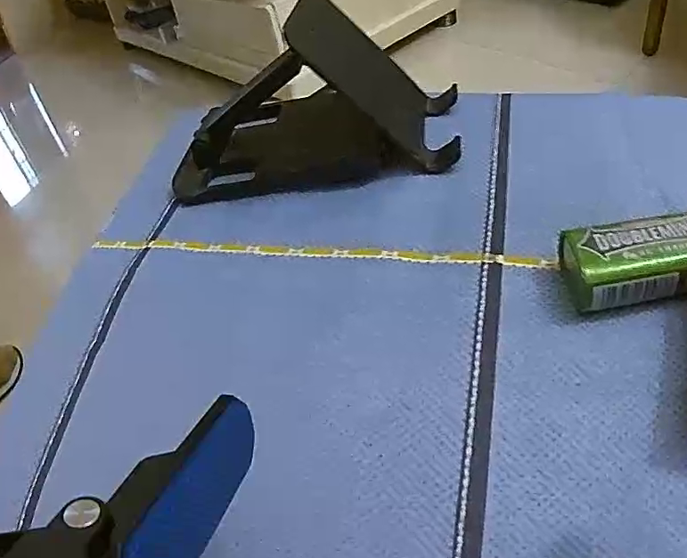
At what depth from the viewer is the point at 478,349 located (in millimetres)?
178

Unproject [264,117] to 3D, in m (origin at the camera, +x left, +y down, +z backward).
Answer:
(0.047, -0.088, -0.293)

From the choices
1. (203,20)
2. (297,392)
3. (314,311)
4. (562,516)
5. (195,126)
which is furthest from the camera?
(203,20)

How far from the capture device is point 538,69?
3.629ft

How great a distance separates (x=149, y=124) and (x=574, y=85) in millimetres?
1071

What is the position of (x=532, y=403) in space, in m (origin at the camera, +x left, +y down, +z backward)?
(-0.057, 0.040, -0.160)

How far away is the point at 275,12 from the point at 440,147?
93.3 cm

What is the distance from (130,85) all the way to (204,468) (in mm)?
1754

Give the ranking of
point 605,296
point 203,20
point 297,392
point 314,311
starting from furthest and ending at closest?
point 203,20 > point 314,311 > point 297,392 > point 605,296

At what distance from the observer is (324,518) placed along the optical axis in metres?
0.154

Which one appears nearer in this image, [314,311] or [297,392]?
[297,392]

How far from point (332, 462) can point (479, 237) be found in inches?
4.12

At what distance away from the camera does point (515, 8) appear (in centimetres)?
133.6

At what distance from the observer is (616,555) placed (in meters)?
0.123

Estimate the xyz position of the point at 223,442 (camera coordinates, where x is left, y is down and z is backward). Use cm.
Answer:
(2.5, 3.3, -10.6)

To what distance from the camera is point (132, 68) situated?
1.679 metres

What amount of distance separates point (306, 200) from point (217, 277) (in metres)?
0.055

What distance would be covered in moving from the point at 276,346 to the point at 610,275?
0.120 metres

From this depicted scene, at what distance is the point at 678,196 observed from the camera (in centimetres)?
19.8

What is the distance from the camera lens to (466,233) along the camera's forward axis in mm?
214

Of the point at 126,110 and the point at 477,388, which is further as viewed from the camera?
the point at 126,110

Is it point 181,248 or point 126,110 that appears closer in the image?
point 181,248

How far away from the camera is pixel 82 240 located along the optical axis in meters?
1.100
